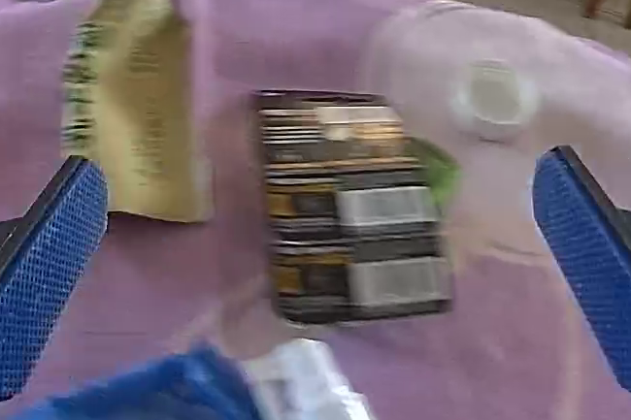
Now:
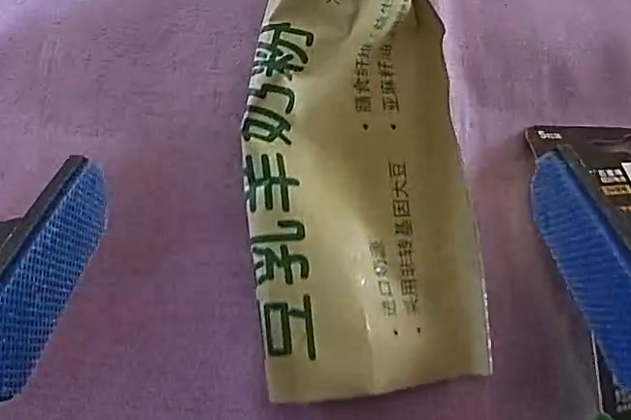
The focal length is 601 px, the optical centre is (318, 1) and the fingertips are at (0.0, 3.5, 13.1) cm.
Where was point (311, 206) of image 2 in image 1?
[100, 124]
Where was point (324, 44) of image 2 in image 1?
[110, 31]
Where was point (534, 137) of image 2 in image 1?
[262, 96]
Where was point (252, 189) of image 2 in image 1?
[69, 122]
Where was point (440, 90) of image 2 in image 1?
[186, 63]
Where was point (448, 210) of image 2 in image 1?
[186, 129]
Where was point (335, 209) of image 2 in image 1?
[113, 123]
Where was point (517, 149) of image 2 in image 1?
[249, 103]
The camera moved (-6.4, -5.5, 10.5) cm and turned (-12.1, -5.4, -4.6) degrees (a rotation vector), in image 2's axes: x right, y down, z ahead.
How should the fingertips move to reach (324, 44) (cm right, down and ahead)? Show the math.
Same point in image 1: (110, 31)
Lens distortion: small
Without the rotation = (110, 31) rotated by (12.1, 5.4, 4.6) degrees = (173, -110)
Disparity in y = -110 - 44 = -154 px
Pixels from centre = -110 - 1 = -111 px
Depth = (focal length × move down - pixels from centre × move ahead) / disparity = (601 × (-5.5) - (-111) × 10.5) / (-154) = (-3305.5 - (-1165.5)) / (-154) = -2140 / (-154) = 13.9 cm
Right of the camera = (x - centre x) × depth / focal length = (324 - 318) × 13.9 / 601 = 0.1 cm
Down from the camera = (y - centre y) × depth / focal length = (44 - 1) × 13.9 / 601 = 1.0 cm
Offset = (right, down, depth) - fingertips = (0.1, 1.0, 13.9) - (0.0, 3.5, 13.1) = (0.1, -2.5, 0.8) cm
Is that point where the fingertips would close? no
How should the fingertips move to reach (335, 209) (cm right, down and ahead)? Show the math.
Same point in image 1: (113, 123)
Lens distortion: large, but it mostly cancels out here
Without the rotation = (113, 123) rotated by (12.1, 5.4, 4.6) degrees = (174, -21)
Disparity in y = -21 - 209 = -230 px
Pixels from centre = -21 - 1 = -22 px
Depth = (focal length × move down - pixels from centre × move ahead) / disparity = (601 × (-5.5) - (-22) × 10.5) / (-230) = (-3305.5 - (-231)) / (-230) = -3074.5 / (-230) = 13.4 cm
Right of the camera ≈ 0.4 cm
Down from the camera ≈ 4.8 cm
Offset = (right, down, depth) - fingertips = (0.4, 4.8, 13.4) - (0.0, 3.5, 13.1) = (0.4, 1.3, 0.3) cm
Is that point where the fingertips would close? maybe
